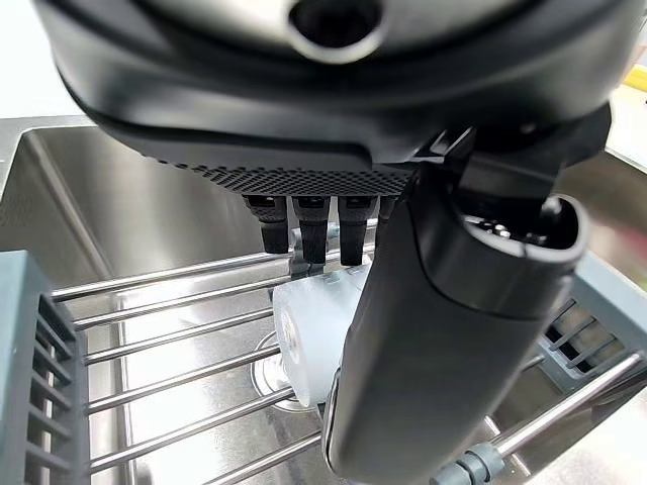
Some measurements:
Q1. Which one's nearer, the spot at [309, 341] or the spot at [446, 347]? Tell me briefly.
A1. The spot at [446, 347], by the look of it.

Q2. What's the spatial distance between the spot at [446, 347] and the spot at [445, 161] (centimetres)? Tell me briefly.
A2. Approximately 3.8 cm.

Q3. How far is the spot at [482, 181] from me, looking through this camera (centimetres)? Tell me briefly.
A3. The depth is 5.6 cm.

